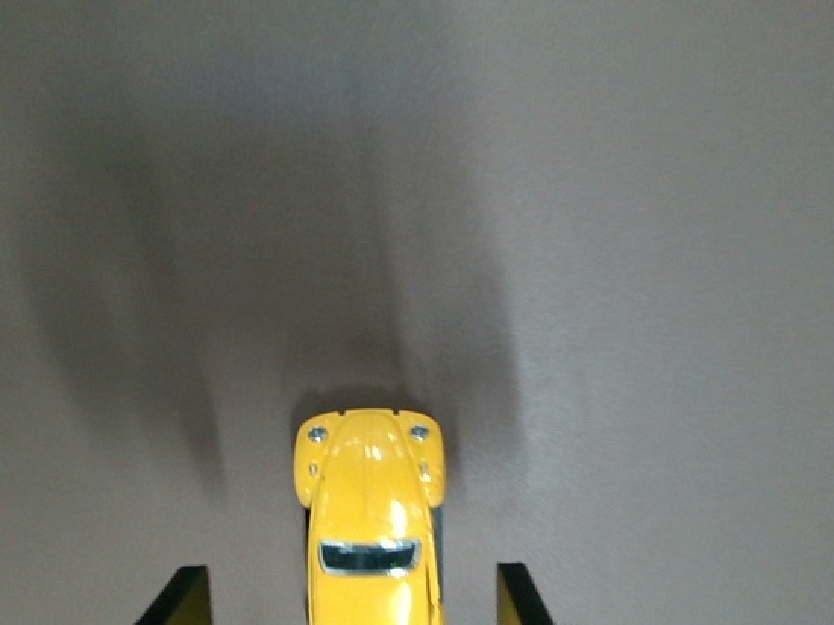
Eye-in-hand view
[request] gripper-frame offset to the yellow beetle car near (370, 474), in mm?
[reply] right: 5, then up: 32, then back: 6
